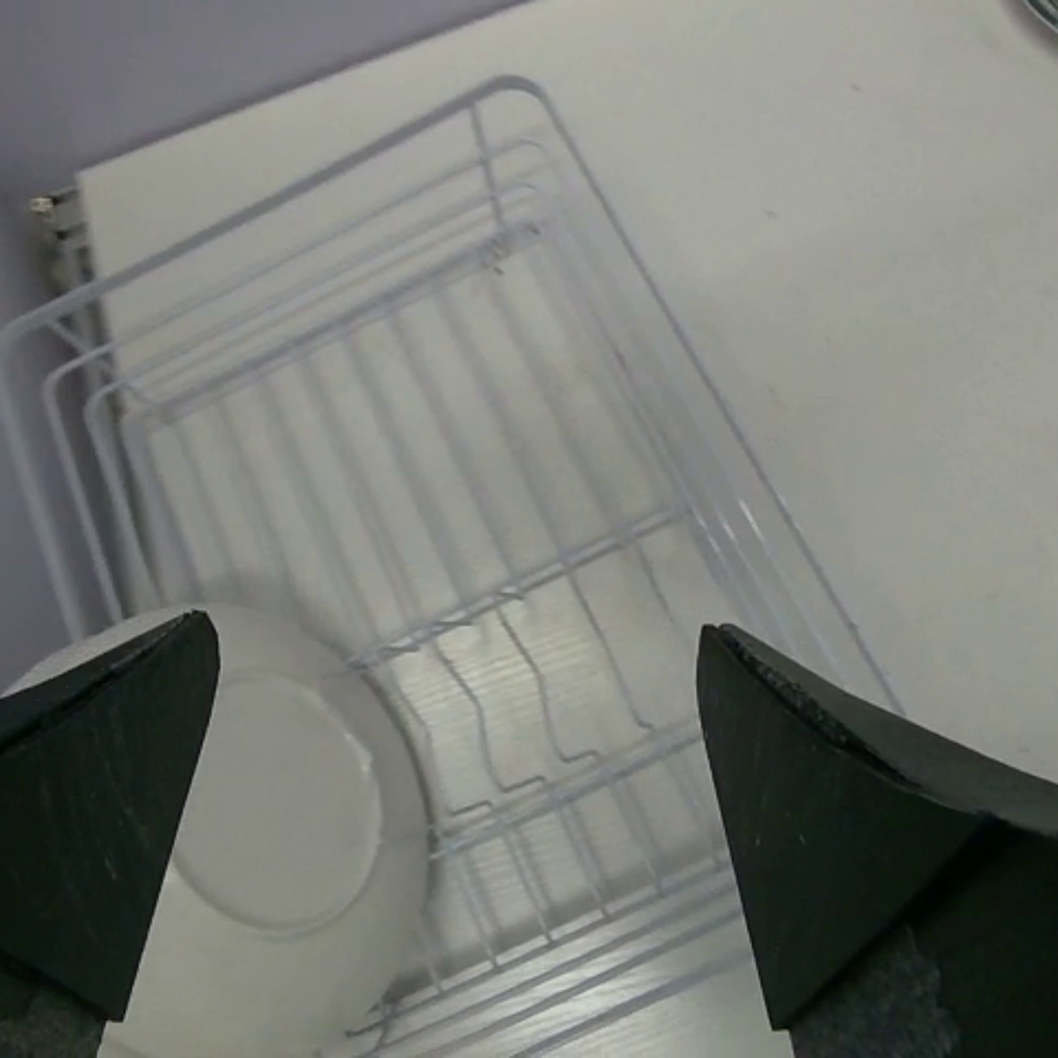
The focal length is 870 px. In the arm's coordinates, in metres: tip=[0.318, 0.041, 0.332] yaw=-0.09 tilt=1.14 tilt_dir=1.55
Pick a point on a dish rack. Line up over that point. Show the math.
Dish rack: at (406, 408)
Where the gripper would land: (571, 719)
Error right in the picture ≈ -0.095 m
Error up in the picture ≈ 0.179 m
Picture right, in the arm's axes = (cos(yaw), sin(yaw)) = (cos(-0.09), sin(-0.09)) = (0.996, -0.090)
Picture up, in the arm's axes = (-sin(yaw), cos(yaw)) = (0.090, 0.996)
Move = error right × picture right + error up × picture up = -0.095 × (0.996, -0.090) + 0.179 × (0.090, 0.996) = (-0.079, 0.187) m
New position = tip + move = (0.318, 0.041) + (-0.079, 0.187) = (0.239, 0.228) m
Length of the move = √((-0.079)² + 0.187²) = 0.203 m
Lined up already (within 0.02 m)? 0.203 ≥ 0.02, so no
